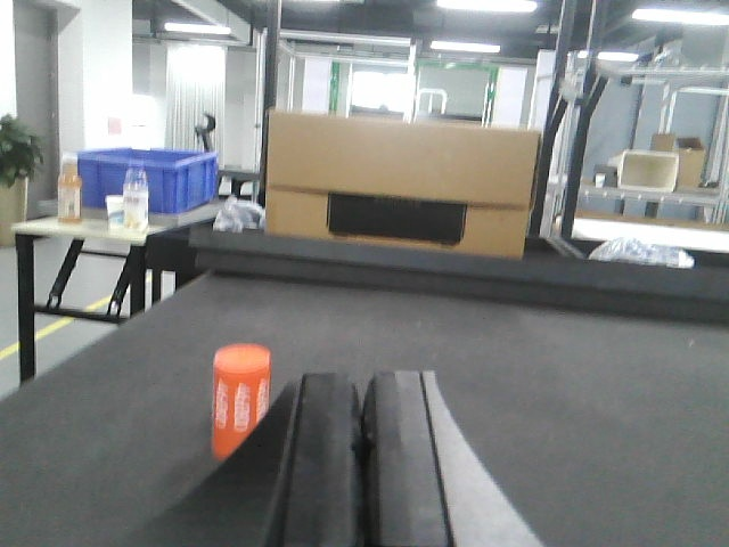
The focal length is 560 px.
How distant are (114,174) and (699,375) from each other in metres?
1.518

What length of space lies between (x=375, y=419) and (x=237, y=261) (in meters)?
0.948

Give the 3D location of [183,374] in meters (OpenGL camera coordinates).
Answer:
(-0.185, -0.133, -0.616)

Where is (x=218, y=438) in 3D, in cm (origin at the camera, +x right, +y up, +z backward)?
(-11.1, -15.2, -46.4)

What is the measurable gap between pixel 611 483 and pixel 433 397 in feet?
1.472

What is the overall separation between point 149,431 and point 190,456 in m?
0.058

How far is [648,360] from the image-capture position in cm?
76.2

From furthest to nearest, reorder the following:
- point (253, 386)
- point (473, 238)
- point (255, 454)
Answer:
point (473, 238)
point (253, 386)
point (255, 454)

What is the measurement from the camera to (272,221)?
1.022 m

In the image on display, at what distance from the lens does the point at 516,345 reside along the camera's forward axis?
775 mm

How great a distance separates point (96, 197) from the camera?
168.8 centimetres

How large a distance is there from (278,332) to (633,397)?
1.427 ft

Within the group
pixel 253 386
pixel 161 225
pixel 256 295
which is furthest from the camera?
pixel 161 225

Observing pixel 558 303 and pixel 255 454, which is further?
pixel 558 303

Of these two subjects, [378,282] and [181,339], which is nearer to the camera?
[181,339]

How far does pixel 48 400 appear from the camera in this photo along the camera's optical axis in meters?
0.545

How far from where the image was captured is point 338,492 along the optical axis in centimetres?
7.9

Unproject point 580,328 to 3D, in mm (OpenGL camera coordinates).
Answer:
(345, -117, -870)

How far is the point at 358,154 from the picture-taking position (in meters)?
0.971

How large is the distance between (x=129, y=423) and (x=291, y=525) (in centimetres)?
49.2

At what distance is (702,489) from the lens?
0.476 m

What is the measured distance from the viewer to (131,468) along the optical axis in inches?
17.42

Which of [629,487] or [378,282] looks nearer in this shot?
[629,487]
